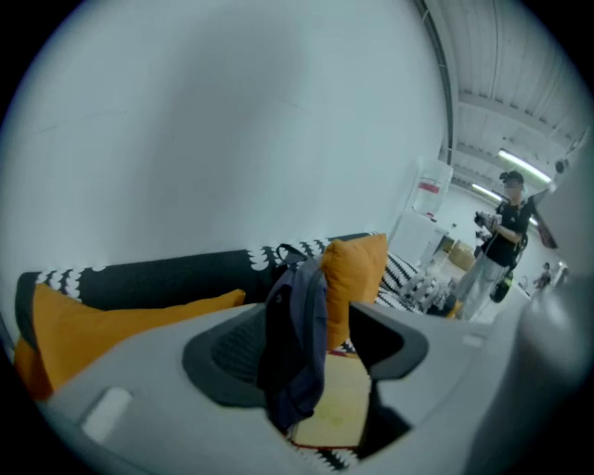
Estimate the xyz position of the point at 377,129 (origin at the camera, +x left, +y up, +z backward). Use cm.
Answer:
(-32.1, 45.6, -46.3)

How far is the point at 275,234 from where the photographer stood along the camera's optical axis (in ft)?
1.476

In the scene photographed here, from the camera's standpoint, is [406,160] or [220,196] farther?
[406,160]

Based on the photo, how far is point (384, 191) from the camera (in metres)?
0.742

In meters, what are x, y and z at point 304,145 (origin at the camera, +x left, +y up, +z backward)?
(-0.010, 0.256, -0.349)

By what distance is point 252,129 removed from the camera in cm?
25.7

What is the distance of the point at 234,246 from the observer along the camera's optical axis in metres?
0.383

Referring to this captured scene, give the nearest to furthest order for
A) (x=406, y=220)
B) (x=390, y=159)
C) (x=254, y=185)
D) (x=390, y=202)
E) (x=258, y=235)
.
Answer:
(x=254, y=185)
(x=258, y=235)
(x=390, y=159)
(x=390, y=202)
(x=406, y=220)

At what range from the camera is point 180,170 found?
0.698ft

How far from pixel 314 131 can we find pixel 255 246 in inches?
15.21

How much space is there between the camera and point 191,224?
0.280 meters

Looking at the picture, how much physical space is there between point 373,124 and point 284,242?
0.597 m

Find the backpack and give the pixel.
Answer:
(297, 335)

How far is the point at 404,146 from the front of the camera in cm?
63.9

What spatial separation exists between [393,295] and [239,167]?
1.003 meters

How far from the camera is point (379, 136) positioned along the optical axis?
1.609 ft

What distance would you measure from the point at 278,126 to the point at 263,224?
26.9 centimetres

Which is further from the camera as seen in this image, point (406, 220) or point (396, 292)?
point (406, 220)
